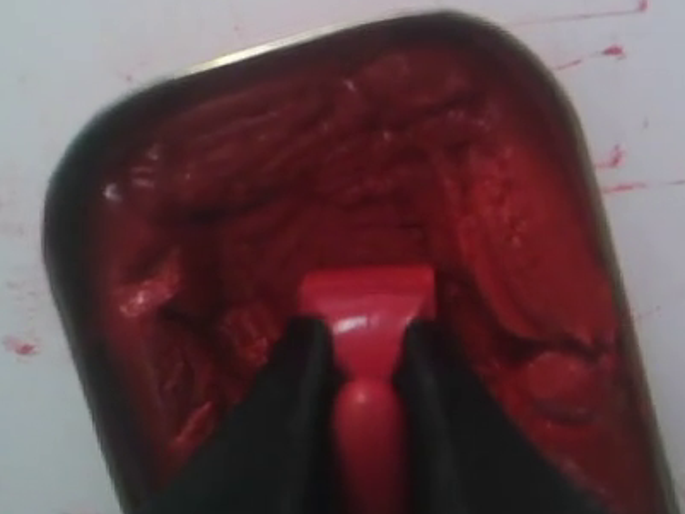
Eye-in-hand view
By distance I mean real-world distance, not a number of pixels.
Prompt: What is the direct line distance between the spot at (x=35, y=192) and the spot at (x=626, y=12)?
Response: 8.8 cm

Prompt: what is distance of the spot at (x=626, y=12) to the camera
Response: 11.1 cm

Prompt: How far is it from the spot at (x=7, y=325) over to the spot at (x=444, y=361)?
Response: 6.9 cm

